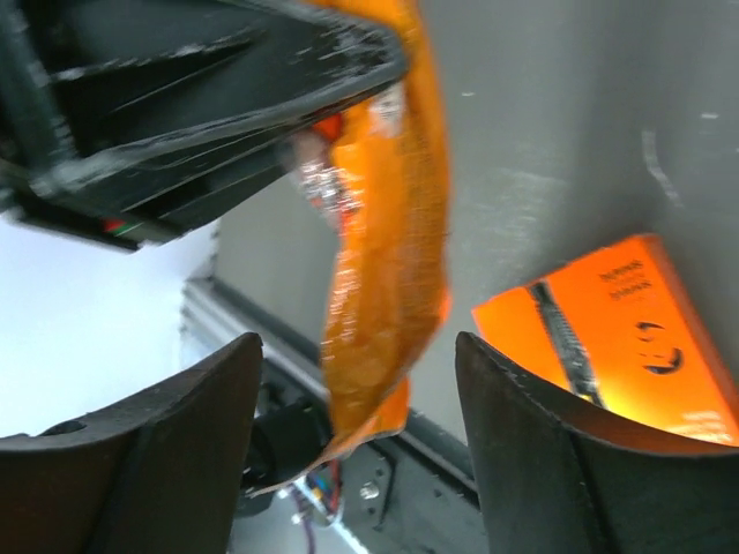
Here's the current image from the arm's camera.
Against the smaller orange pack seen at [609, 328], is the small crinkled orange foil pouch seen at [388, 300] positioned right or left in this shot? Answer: left
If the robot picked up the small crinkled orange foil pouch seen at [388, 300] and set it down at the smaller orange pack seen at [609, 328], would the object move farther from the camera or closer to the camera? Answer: farther
